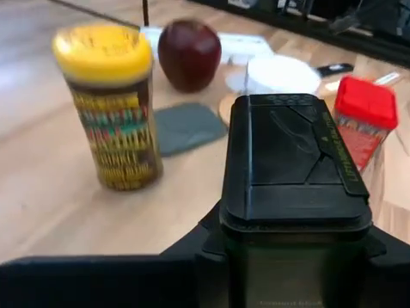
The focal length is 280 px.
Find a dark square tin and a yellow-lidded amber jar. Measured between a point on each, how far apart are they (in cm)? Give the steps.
Dark square tin: pixel (298, 162), depth ≈ 7.3 cm
Yellow-lidded amber jar: pixel (114, 107), depth ≈ 16.2 cm
Gap in the image plane ≈ 9.5 cm
Depth gap = 16.2 - 7.3 = 8.9 cm
Straight-line distance = √(gap in the image plane² + depth gap²) = √(9.5² + 8.9²) = 13.0 cm
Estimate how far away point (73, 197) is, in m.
0.203
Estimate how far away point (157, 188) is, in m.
0.221
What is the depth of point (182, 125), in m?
0.275
